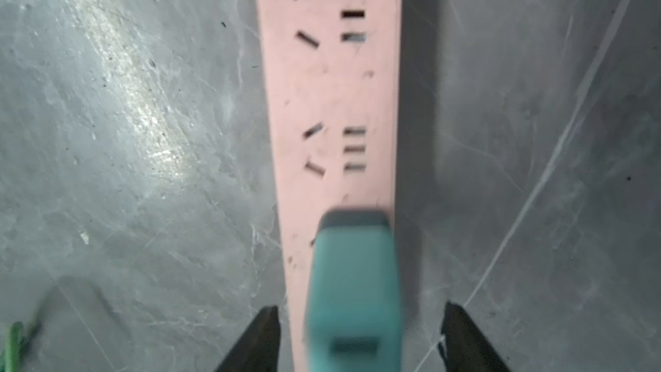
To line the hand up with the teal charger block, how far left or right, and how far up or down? Go 0.0 in to the left and 0.2 in up.
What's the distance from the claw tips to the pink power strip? 3.2 in from the fingertips.
